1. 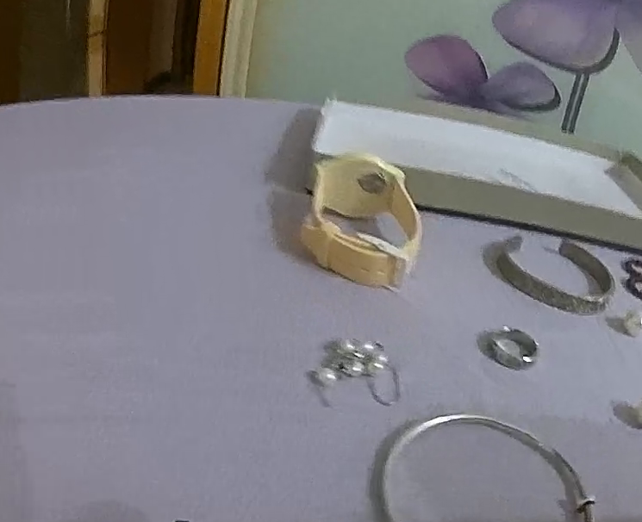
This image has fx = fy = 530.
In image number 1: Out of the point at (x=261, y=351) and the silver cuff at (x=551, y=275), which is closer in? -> It looks like the point at (x=261, y=351) is nearer.
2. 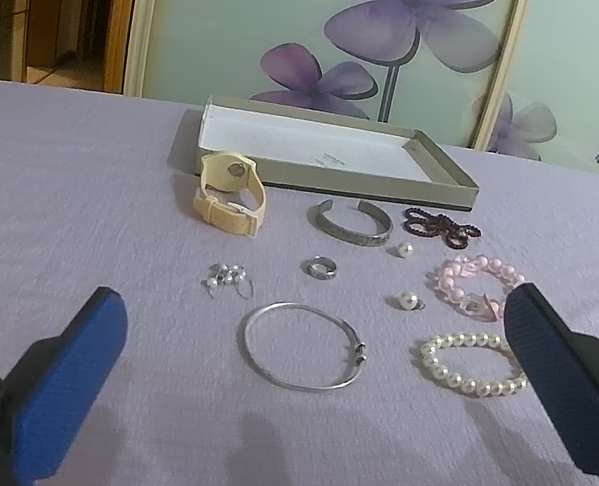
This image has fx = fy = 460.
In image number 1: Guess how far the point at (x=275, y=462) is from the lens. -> I'd say 6.0 inches.
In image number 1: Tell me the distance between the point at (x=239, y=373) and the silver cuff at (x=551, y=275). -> Estimated: 7.0 inches.
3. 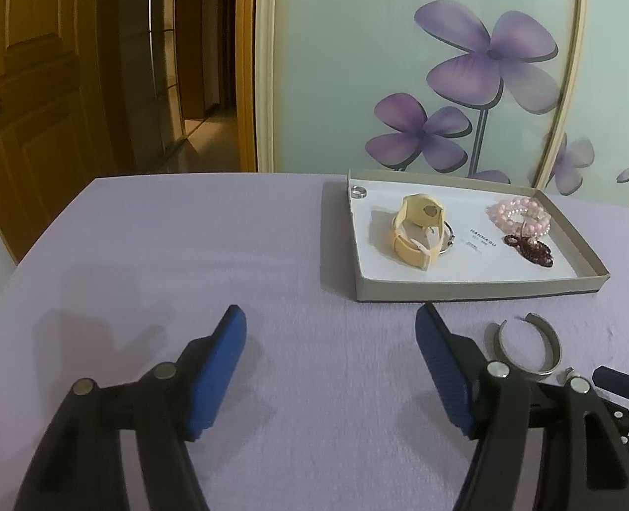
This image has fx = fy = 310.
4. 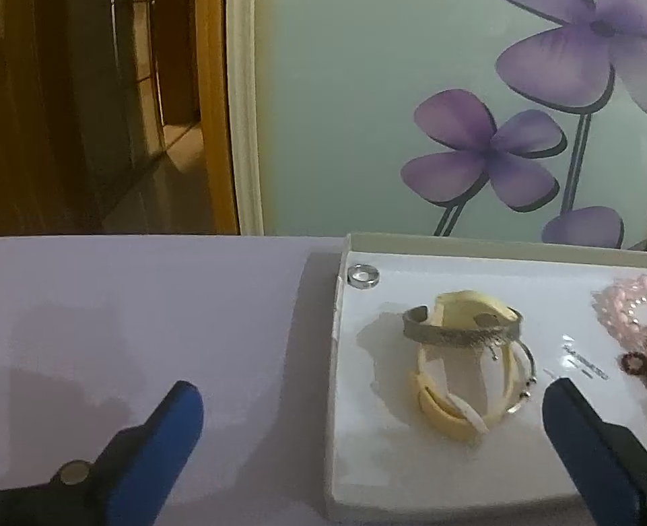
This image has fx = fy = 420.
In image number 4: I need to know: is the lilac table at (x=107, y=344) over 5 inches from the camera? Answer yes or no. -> yes
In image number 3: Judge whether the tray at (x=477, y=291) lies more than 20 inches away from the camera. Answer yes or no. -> no
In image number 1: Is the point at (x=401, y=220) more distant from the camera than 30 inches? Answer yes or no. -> no
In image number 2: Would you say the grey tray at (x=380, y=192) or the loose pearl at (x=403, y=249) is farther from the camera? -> I think the grey tray.
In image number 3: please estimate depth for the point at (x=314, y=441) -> Roughly 6.2 inches.
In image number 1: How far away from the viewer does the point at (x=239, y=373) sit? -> 7.3 inches.
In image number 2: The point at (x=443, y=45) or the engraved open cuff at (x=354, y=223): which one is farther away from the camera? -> The point at (x=443, y=45) is farther.
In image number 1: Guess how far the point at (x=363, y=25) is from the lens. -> It's about 30.0 inches away.
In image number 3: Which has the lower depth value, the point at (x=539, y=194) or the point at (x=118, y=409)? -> That would be the point at (x=118, y=409).
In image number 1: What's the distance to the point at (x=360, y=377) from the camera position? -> I'd estimate 7.5 inches.
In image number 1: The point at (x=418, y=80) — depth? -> It's 31.5 inches away.
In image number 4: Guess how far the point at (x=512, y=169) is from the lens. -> That's 24.3 inches.
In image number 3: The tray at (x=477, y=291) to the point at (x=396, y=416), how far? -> Straight line: 4.9 inches.
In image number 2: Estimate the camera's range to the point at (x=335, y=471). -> 7.5 inches, roughly.
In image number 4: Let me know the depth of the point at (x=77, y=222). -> Roughly 62.1 inches.
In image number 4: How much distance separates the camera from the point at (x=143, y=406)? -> I'd say 7.9 inches.
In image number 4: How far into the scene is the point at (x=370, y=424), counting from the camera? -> It's roughly 7.5 inches from the lens.
